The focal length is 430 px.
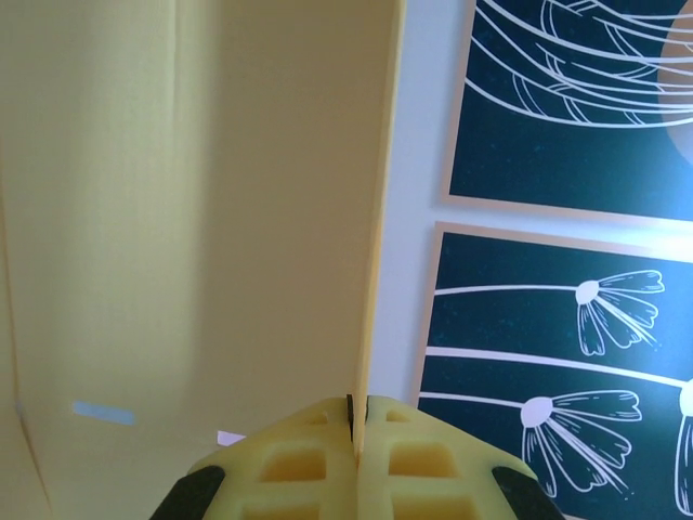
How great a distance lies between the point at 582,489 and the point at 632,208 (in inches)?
12.71

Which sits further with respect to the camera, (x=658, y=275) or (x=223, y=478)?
(x=658, y=275)

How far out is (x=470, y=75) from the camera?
19.04 inches

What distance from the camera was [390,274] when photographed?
51.8cm

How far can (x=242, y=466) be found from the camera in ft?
0.211

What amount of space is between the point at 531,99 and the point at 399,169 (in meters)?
0.163

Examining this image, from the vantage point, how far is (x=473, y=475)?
0.199ft

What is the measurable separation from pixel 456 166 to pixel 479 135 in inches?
1.64

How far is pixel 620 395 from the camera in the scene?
0.472 meters

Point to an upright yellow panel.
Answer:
(196, 217)

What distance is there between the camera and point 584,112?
1.513 feet

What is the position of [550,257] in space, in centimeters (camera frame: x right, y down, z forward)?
(23.0, -0.8, 47.9)

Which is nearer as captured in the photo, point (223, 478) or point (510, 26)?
point (223, 478)

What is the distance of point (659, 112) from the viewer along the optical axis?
1.462 feet

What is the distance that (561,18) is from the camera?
46.0cm

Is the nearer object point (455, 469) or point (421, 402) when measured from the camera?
point (455, 469)

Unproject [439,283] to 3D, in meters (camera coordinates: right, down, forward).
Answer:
(0.110, 0.022, 0.507)

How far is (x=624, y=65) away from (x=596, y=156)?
9.8 cm
